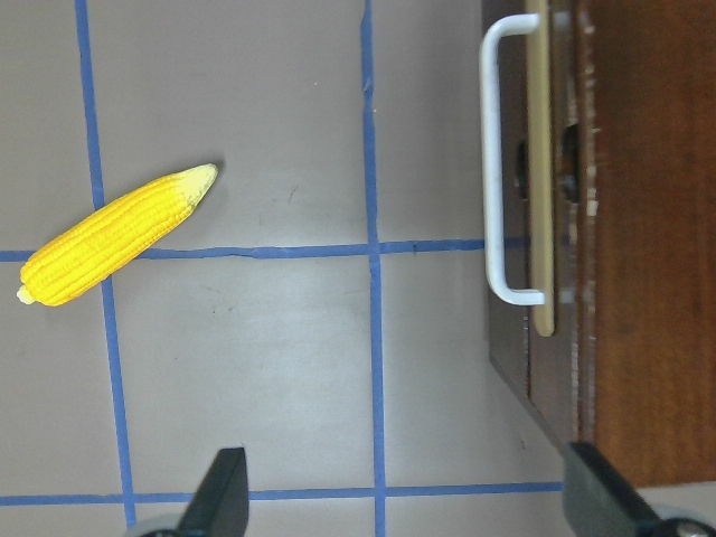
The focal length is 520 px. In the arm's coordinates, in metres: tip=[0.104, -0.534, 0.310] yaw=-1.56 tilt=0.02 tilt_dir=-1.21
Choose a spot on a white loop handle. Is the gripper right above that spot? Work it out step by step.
White loop handle: at (518, 25)
Going straight down, the gripper lands at: (371, 295)
Gap right in the image ≈ 0.080 m
Gap up in the image ≈ 0.177 m
Image right, in the arm's axes = (cos(yaw), sin(yaw)) = (cos(-1.56), sin(-1.56)) = (0.011, -1.000)
Image up, in the arm's axes = (-sin(yaw), cos(yaw)) = (1.000, 0.011)
Move = gap right * image right + gap up * image up = 0.080 * (0.011, -1.000) + 0.177 * (1.000, 0.011) = (0.178, -0.078) m
Goal = tip + move = (0.104, -0.534) + (0.178, -0.078) = (0.282, -0.612) m
Length of the move = sqrt(0.178^2 + (-0.078)^2) = 0.194 m
Lined up (within 0.02 m)? 0.194 >= 0.02, so no
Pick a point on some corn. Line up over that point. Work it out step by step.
Corn: at (118, 232)
Going straight down, the gripper lands at: (371, 295)
Gap right in the image ≈ -0.207 m
Gap up in the image ≈ 0.064 m
Image right, in the arm's axes = (cos(yaw), sin(yaw)) = (cos(-1.56), sin(-1.56)) = (0.011, -1.000)
Image up, in the arm's axes = (-sin(yaw), cos(yaw)) = (1.000, 0.011)
Move = gap right * image right + gap up * image up = -0.207 * (0.011, -1.000) + 0.064 * (1.000, 0.011) = (0.062, 0.208) m
Goal = tip + move = (0.104, -0.534) + (0.062, 0.208) = (0.166, -0.326) m
Length of the move = sqrt(0.062^2 + 0.208^2) = 0.217 m
Lined up already (within 0.02 m)? 0.217 >= 0.02, so no
